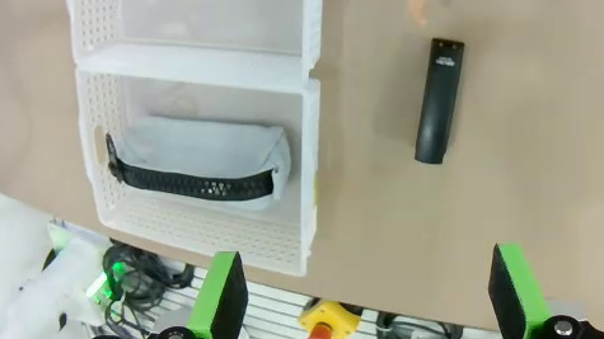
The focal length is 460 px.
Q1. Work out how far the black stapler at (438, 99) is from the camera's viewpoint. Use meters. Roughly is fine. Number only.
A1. 0.42

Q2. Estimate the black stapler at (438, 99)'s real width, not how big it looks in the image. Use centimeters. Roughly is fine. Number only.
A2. 3

